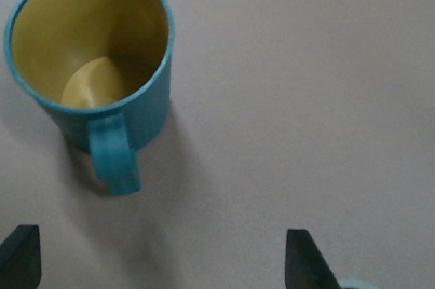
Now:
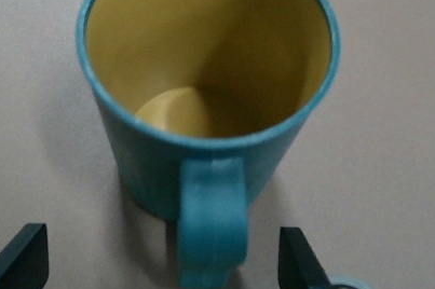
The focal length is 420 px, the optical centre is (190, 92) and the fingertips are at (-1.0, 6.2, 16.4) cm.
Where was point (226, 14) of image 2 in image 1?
[110, 7]
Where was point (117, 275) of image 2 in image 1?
[73, 197]
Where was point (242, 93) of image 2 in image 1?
[141, 53]
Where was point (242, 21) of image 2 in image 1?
[122, 9]
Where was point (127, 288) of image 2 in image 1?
[82, 204]
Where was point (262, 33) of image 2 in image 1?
[138, 15]
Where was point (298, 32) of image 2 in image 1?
[154, 14]
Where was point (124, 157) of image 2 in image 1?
[57, 123]
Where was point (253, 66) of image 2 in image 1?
[140, 36]
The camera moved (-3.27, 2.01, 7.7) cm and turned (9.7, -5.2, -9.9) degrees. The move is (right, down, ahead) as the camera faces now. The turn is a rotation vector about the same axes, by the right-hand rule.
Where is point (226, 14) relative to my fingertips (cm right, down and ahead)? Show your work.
In image 1: (110, 7)
Lens distortion: small
Corrected for the turn = (110, 7) rotated by (-9.7, 5.2, 9.9) degrees = (159, 71)
Disparity in x = 159 - 226 = -67 px
Pixels from centre = 159 - 190 = -31 px
Depth = (focal length · move right - pixels from centre · move ahead) / disparity = (420 · (-3.27) - (-31) · 7.7) / (-67) = (-1373.4 - (-238.7)) / (-67) = -1134.7 / (-67) = 16.9 cm
Right of the camera = (x - centre x) · depth / focal length = (226 - 190) · 16.9 / 420 = 1.4 cm
Down from the camera = (y - centre y) · depth / focal length = (14 - 92) · 16.9 / 420 = -3.1 cm
From the fingertips = (right, down, depth) - fingertips = (1.4, -3.1, 16.9) - (-1.0, 6.2, 16.4) = (2.4, -9.3, 0.5) cm
Between the fingers? no
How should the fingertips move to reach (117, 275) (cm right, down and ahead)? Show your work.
In image 1: (73, 197)
Lens distortion: small
Corrected for the turn = (73, 197) rotated by (-9.7, 5.2, 9.9) degrees = (85, 253)
Disparity in x = 85 - 117 = -32 px
Pixels from centre = 85 - 190 = -105 px
Depth = (focal length · move right - pixels from centre · move ahead) / disparity = (420 · (-3.27) - (-105) · 7.7) / (-32) = (-1373.4 - (-808.5)) / (-32) = -564.9 / (-32) = 17.7 cm
Right of the camera = (x - centre x) · depth / focal length = (117 - 190) · 17.7 / 420 = -3.1 cm
Down from the camera = (y - centre y) · depth / focal length = (275 - 92) · 17.7 / 420 = 7.7 cm
From the fingertips = (right, down, depth) - fingertips = (-3.1, 7.7, 17.7) - (-1.0, 6.2, 16.4) = (-2.1, 1.5, 1.3) cm
Between the fingers? maybe
